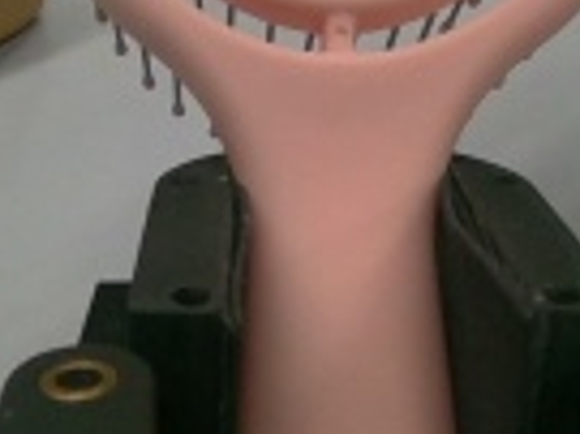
Less than 4cm between the lens and the point at <406, 217>? (yes/no)
Answer:
No.
Compare the point at <62, 113> with the point at <509, 290>: which one is closer to the camera? Use a full sentence.
Answer:
Comparing the point at <62, 113> and the point at <509, 290>, the smaller distance from the camera belongs to the point at <509, 290>.
For this image, determine the depth of the point at <126, 70>. Answer in centimetres. Use a full sentence.
Answer:
From the lens, the point at <126, 70> is about 26.1cm away.
So how far away from us is the point at <199, 406> in this picture, in centimetres? Use a full sentence.
Answer:
The point at <199, 406> is at a depth of 7.0cm.
what depth is the point at <350, 113> at
Answer in centimetres. Use a full sentence.
Answer:
The camera's distance to the point at <350, 113> comes out to 8.4cm.
Please compute the straight-line distance between the point at <264, 139> and the point at <199, 406>. Answer in centimetres. Use a full sentence.
Answer:
The distance separating the point at <264, 139> and the point at <199, 406> is roughly 2.5cm.
Tell me the distance between the camera and the point at <264, 139>. Answer in centimetres. Use a full sentence.
Answer:
In this image, the depth of the point at <264, 139> is roughly 8.3cm.
